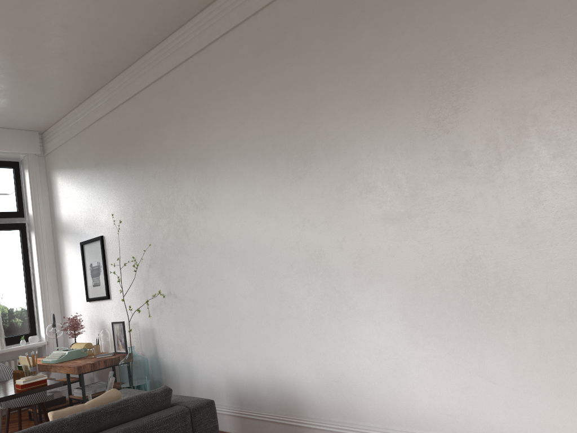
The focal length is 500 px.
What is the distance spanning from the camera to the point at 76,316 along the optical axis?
21.4 ft

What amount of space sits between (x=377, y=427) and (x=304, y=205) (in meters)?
1.74

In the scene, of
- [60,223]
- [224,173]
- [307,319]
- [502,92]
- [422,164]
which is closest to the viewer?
[502,92]

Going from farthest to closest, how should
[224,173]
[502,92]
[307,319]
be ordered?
[224,173] → [307,319] → [502,92]

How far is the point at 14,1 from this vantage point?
4207mm

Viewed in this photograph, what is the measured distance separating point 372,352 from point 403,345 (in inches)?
10.6

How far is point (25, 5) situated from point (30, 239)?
416 cm

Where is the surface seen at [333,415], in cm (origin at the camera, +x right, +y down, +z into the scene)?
(35, 146, 388)

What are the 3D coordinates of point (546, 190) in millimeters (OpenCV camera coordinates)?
(1423, -205, 2759)

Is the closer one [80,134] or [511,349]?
[511,349]

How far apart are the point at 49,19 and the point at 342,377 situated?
13.3 ft

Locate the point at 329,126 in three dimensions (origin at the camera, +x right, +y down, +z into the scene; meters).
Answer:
(0.31, -0.76, 3.79)

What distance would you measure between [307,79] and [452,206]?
5.14ft

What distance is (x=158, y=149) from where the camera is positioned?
5428mm

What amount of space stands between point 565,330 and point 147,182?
4367 millimetres

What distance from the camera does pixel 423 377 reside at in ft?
10.9

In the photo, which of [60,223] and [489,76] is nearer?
[489,76]

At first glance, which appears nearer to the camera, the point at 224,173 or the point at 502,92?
the point at 502,92

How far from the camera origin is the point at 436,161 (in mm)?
3201

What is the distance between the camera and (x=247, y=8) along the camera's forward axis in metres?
4.33

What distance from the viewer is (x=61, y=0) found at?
4294 mm

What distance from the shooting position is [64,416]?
120 inches

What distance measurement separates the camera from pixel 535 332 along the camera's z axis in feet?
9.28
